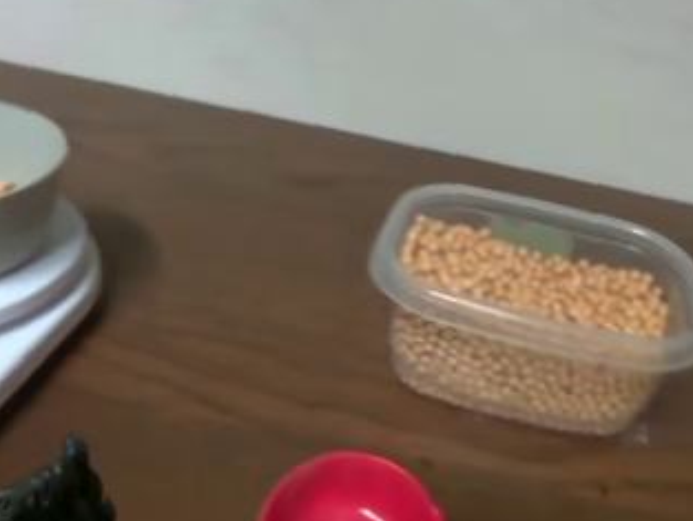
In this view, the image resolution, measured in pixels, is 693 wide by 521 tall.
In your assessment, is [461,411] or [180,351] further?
[180,351]

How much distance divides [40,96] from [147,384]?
1.216 feet

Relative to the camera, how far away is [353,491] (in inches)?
10.81

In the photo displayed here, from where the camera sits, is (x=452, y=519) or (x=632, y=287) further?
(x=632, y=287)

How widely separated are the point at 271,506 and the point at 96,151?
37.0cm

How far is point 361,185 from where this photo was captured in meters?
0.543

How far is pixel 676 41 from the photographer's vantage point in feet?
1.739

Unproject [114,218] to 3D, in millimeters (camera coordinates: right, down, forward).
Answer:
(-142, -26, 471)

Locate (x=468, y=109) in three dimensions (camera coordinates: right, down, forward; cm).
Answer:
(10.3, -12.6, 59.2)

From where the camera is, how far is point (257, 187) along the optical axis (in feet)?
1.718

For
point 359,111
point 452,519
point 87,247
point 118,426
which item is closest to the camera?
point 452,519

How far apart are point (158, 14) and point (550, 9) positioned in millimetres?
316

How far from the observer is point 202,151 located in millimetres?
564

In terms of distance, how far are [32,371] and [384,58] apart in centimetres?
36.9

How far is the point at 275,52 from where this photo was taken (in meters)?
0.602

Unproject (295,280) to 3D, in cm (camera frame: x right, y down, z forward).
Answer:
(-2.8, 1.2, 43.0)

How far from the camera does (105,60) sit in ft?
2.103

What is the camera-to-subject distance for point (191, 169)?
53.8 cm

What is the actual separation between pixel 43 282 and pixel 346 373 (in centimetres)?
14.5

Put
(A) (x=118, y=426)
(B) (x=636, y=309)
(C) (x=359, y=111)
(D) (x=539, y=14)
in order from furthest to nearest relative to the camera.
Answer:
(C) (x=359, y=111), (D) (x=539, y=14), (B) (x=636, y=309), (A) (x=118, y=426)

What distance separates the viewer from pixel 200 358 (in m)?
0.367

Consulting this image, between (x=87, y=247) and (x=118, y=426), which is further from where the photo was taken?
(x=87, y=247)

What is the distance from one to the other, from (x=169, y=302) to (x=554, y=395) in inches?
8.24
